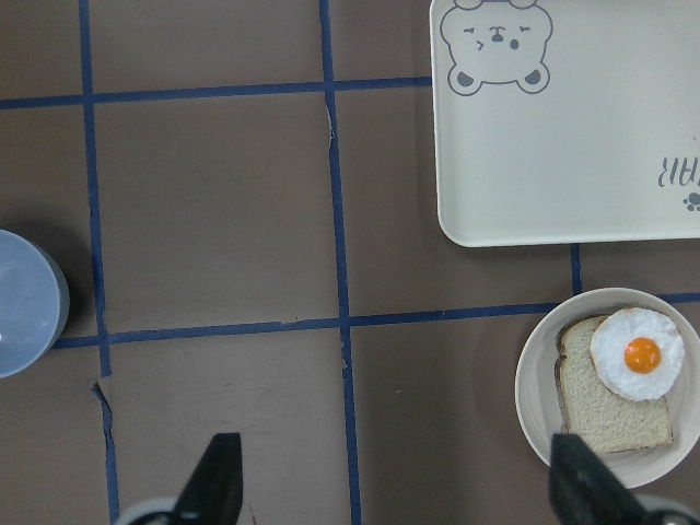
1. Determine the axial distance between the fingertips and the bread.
33.0 cm
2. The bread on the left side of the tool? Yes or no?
no
